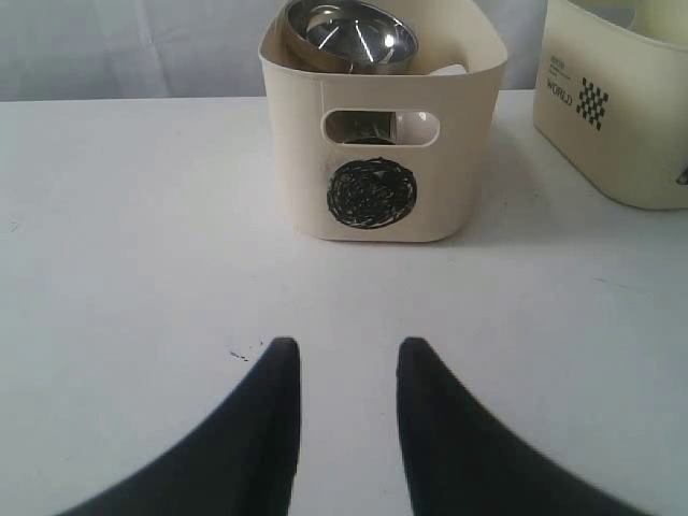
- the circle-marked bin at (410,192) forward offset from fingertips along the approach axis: 27.5 cm
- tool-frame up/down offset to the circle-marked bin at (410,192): 3.7 cm down
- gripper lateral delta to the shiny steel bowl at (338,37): 0.6 cm left
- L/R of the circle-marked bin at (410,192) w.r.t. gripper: right
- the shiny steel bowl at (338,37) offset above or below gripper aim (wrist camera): 7.0 cm up
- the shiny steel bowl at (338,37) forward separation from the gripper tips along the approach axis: 41.4 cm
